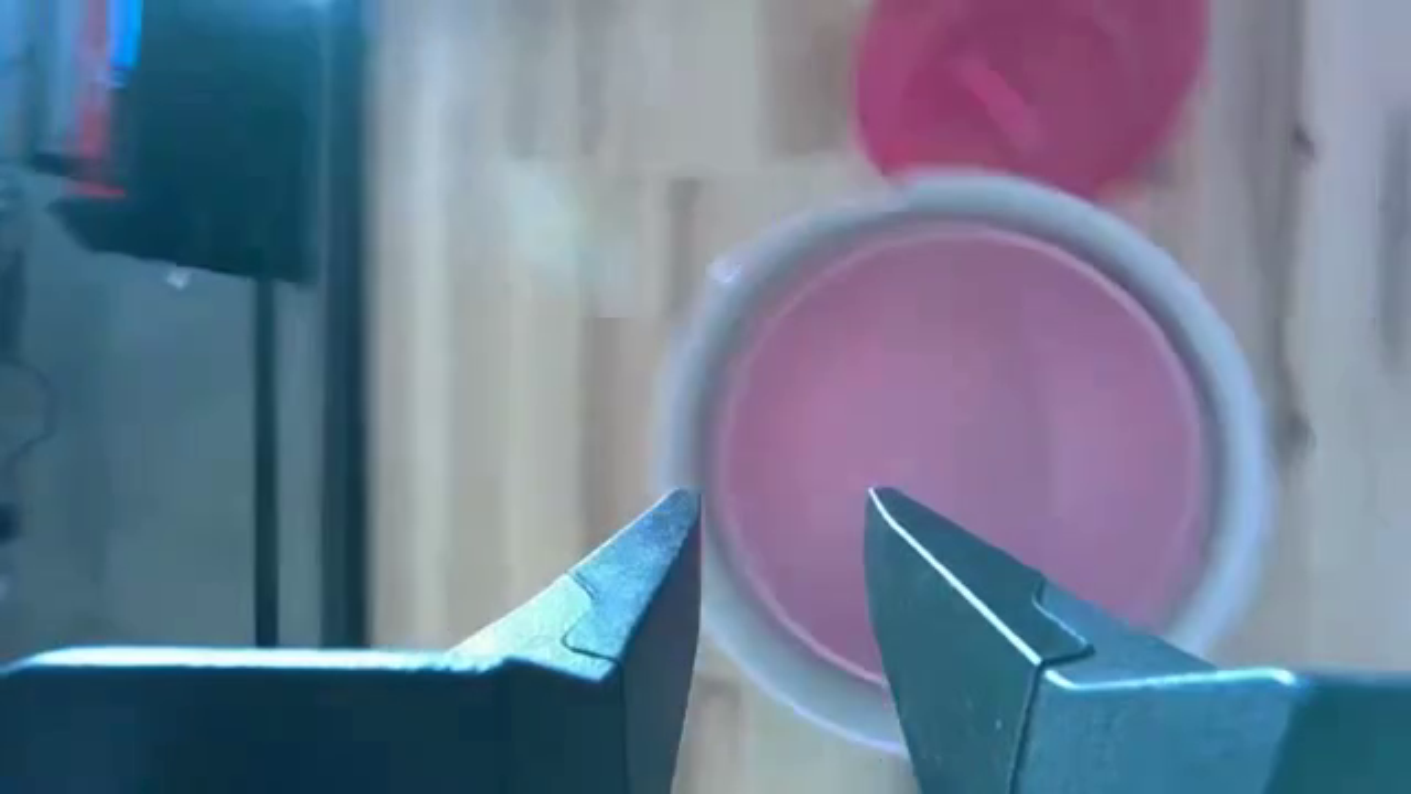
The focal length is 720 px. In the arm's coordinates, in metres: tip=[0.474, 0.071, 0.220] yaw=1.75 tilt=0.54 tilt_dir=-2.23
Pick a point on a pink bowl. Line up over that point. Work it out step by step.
Pink bowl: at (968, 442)
Going straight down, the gripper lands at: (922, 470)
Offset right in the image ≈ 0.022 m
Offset up in the image ≈ 0.012 m
Image right, in the arm's axes = (cos(yaw), sin(yaw)) = (cos(1.75), sin(1.75)) = (-0.178, 0.984)
Image up, in the arm's axes = (-sin(yaw), cos(yaw)) = (-0.984, -0.178)
Move = offset right × image right + offset up × image up = 0.022 × (-0.178, 0.984) + 0.012 × (-0.984, -0.178) = (-0.016, 0.020) m
Goal = tip + move = (0.474, 0.071) + (-0.016, 0.020) = (0.458, 0.091) m
Length of the move = √((-0.016)² + 0.020²) = 0.026 m
Lined up already (within 0.02 m)? 0.026 ≥ 0.02, so no
